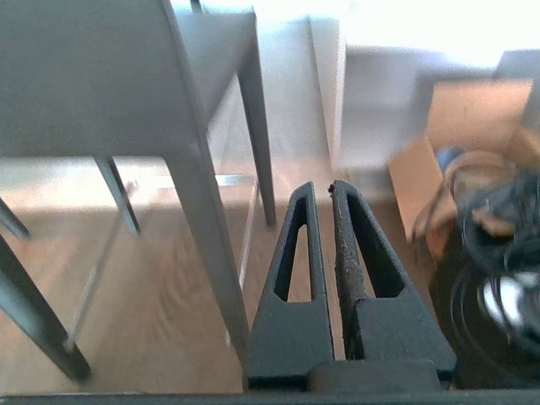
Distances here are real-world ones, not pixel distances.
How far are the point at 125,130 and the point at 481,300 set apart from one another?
520 mm

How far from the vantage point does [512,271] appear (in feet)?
1.639

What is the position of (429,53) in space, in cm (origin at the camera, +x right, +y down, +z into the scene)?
(49.2, -46.0, 107.8)

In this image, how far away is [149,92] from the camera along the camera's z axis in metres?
0.329

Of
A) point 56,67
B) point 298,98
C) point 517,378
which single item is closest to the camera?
point 56,67

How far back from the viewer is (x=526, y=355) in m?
0.478

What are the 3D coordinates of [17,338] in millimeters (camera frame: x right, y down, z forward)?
(-553, 299, 837)

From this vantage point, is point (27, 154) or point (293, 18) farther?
point (293, 18)

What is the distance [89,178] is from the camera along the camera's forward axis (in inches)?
48.35

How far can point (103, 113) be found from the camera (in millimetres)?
344

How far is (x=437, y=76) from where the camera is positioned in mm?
1126

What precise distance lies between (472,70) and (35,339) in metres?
1.315

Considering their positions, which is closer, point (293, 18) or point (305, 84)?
point (305, 84)

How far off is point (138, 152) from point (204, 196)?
81 mm

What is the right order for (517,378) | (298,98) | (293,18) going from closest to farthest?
(517,378)
(298,98)
(293,18)

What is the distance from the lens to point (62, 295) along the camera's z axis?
910 millimetres

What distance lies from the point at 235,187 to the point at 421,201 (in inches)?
22.65

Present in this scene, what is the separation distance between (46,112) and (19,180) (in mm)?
1098

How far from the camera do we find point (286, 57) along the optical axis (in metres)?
1.874

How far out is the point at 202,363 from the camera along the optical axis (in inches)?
29.62

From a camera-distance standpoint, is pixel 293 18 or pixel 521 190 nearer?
pixel 521 190

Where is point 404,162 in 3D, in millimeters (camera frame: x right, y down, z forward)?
(342, -100, 893)

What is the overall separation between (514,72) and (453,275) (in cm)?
73.4
